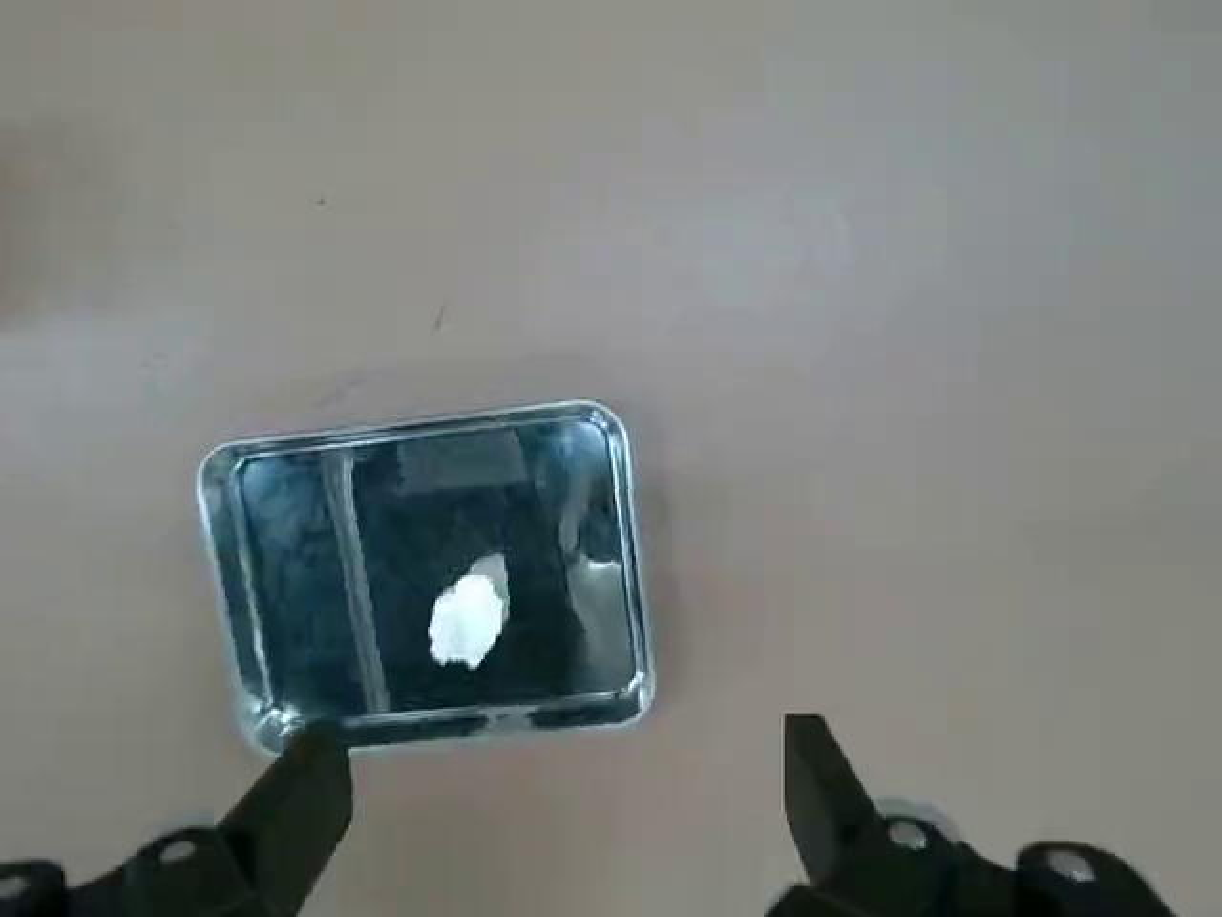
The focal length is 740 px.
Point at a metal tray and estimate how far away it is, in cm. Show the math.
Pixel: (340, 533)
Endpoints: (221, 603), (637, 558)
Size in pixels = sqrt((637 - 221)^2 + (603 - 558)^2) = 418 px
Physical size ≈ 26.8 cm
Distance = focal length * physical size / size in pixels = 740 * 26.8 / 418 = 47.4 cm
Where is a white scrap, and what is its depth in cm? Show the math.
Pixel: (472, 610)
Endpoints: (468, 572), (468, 667)
Size in pixels = 667 - 572 = 95 px
Physical size ≈ 6.2 cm
Distance = focal length * physical size / size in pixels = 740 * 6.2 / 95 = 48.3 cm
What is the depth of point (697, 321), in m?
0.45
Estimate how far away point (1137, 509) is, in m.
0.45
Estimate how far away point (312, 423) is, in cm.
46.2
